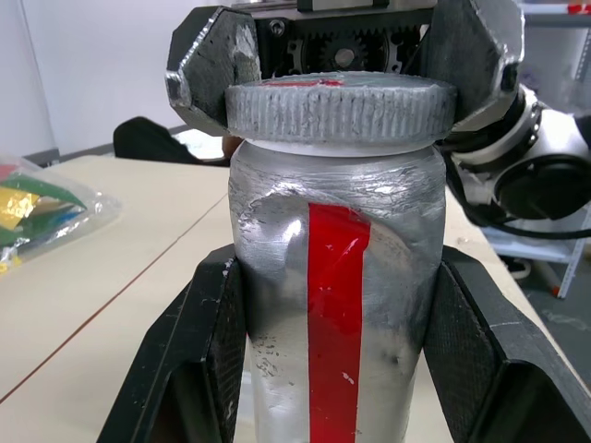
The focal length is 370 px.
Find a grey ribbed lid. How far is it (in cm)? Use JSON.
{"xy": [349, 108], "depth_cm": 6.0}
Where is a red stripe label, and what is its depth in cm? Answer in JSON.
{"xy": [339, 234], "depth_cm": 6.9}
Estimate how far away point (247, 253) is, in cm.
7.8
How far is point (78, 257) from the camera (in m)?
0.387
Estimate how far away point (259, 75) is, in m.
0.109
